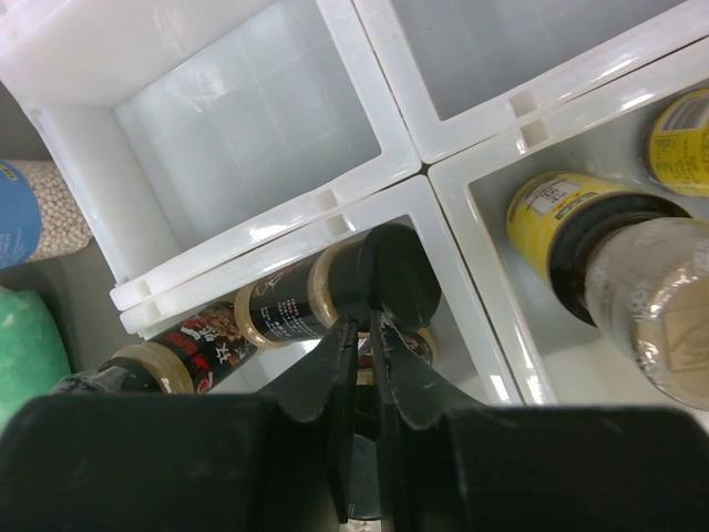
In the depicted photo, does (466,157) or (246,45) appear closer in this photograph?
(466,157)

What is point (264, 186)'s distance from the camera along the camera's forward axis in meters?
0.238

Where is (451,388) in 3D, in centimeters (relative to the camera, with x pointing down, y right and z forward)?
(2.4, 1.8, 8.4)

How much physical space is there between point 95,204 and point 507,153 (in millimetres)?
199

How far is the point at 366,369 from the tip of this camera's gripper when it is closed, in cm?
2.9

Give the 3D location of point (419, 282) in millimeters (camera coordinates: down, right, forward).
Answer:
(6, 22, 163)

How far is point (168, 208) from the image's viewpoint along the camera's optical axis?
25.5 centimetres

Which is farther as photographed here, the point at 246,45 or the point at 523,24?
the point at 246,45

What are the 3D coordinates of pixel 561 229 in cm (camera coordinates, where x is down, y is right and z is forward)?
(-1.0, 5.4, 11.5)

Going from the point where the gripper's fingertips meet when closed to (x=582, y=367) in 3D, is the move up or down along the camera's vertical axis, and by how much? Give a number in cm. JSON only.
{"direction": "down", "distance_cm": 3.2}

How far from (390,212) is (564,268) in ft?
0.195

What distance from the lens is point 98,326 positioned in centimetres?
28.9

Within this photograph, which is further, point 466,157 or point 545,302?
point 545,302

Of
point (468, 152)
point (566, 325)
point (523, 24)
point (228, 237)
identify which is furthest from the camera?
point (566, 325)

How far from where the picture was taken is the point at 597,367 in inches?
8.62

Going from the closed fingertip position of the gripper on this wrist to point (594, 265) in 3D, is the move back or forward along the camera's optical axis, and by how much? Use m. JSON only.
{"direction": "back", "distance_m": 0.058}

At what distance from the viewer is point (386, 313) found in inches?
5.88

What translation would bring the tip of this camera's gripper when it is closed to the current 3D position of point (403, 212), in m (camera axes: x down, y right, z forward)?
(-0.038, 0.014, -0.002)

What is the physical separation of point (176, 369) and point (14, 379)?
15.3 centimetres

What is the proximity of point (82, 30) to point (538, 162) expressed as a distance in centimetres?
20.4

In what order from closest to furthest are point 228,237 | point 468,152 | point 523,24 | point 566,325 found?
point 468,152, point 228,237, point 523,24, point 566,325

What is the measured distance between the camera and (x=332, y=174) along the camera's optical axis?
0.228 meters

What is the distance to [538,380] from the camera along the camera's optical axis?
0.151m

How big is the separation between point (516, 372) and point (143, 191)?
0.220 meters

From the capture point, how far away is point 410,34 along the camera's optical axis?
8.08 inches

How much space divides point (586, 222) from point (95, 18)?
194 millimetres

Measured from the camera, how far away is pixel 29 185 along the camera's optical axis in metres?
0.228
